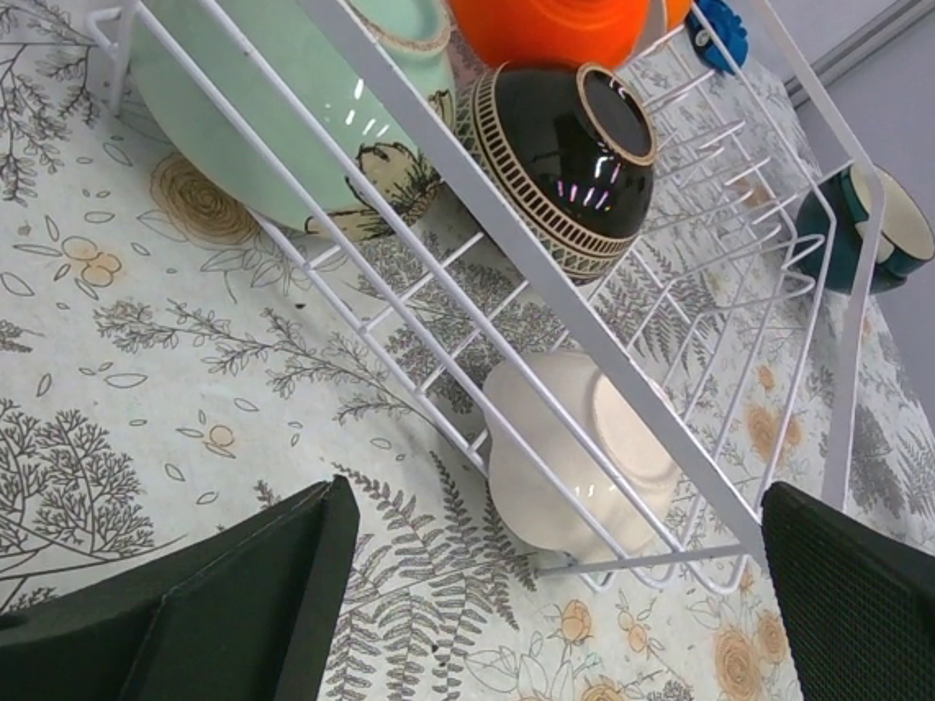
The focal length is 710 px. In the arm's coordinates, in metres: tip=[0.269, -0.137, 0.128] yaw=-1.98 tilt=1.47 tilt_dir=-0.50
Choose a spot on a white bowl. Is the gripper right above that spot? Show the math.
White bowl: pixel (537, 511)
Where the gripper would land: (303, 608)
Offset right in the picture ≈ 0.066 m
Offset up in the picture ≈ 0.042 m
Picture right, in the arm's axes = (cos(yaw), sin(yaw)) = (cos(-1.98), sin(-1.98)) = (-0.398, -0.917)
Picture up, in the arm's axes = (-sin(yaw), cos(yaw)) = (0.917, -0.398)
Move = offset right × picture right + offset up × picture up = 0.066 × (-0.398, -0.917) + 0.042 × (0.917, -0.398) = (0.012, -0.077) m
New position = tip + move = (0.269, -0.137) + (0.012, -0.077) = (0.281, -0.214) m
Length of the move = √(0.012² + (-0.077)²) = 0.078 m
Lined up (within 0.02 m)? 0.078 ≥ 0.02, so no
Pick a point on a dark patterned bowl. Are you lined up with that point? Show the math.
Dark patterned bowl: pixel (557, 135)
Where the gripper would land: (303, 608)
Offset right in the picture ≈ 0.036 m
Offset up in the picture ≈ 0.189 m
Picture right, in the arm's axes = (cos(yaw), sin(yaw)) = (cos(-1.98), sin(-1.98)) = (-0.398, -0.917)
Picture up, in the arm's axes = (-sin(yaw), cos(yaw)) = (0.917, -0.398)
Move = offset right × picture right + offset up × picture up = 0.036 × (-0.398, -0.917) + 0.189 × (0.917, -0.398) = (0.159, -0.108) m
New position = tip + move = (0.269, -0.137) + (0.159, -0.108) = (0.428, -0.245) m
Length of the move = √(0.159² + (-0.108)²) = 0.192 m
Lined up (within 0.02 m)? 0.192 ≥ 0.02, so no
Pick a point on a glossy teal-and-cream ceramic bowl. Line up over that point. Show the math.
Glossy teal-and-cream ceramic bowl: pixel (234, 156)
Where the gripper would land: (303, 608)
Offset right in the picture ≈ -0.069 m
Offset up in the picture ≈ 0.122 m
Picture right, in the arm's axes = (cos(yaw), sin(yaw)) = (cos(-1.98), sin(-1.98)) = (-0.398, -0.917)
Picture up, in the arm's axes = (-sin(yaw), cos(yaw)) = (0.917, -0.398)
Move = offset right × picture right + offset up × picture up = -0.069 × (-0.398, -0.917) + 0.122 × (0.917, -0.398) = (0.139, 0.015) m
New position = tip + move = (0.269, -0.137) + (0.139, 0.015) = (0.408, -0.122) m
Length of the move = √(0.139² + 0.015²) = 0.140 m
Lined up before moving (within 0.02 m)? 0.140 ≥ 0.02, so no
